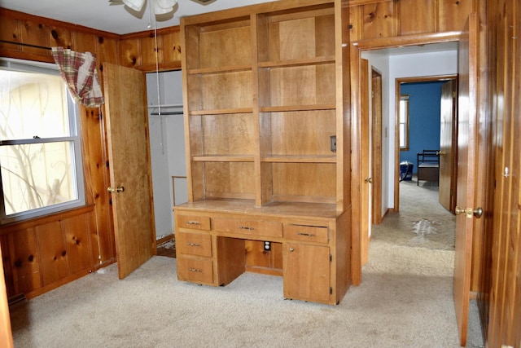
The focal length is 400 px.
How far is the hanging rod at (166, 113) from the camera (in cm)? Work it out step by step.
Endpoints: (150, 114), (183, 112)
Real size ≈ 37.8 cm
Size in pixels = √((183 − 150)² + (114 − 112)²) = 33 px
Distance = focal length × real size ÷ size in pixels = 400 × 37.8 ÷ 33 = 458.2 cm
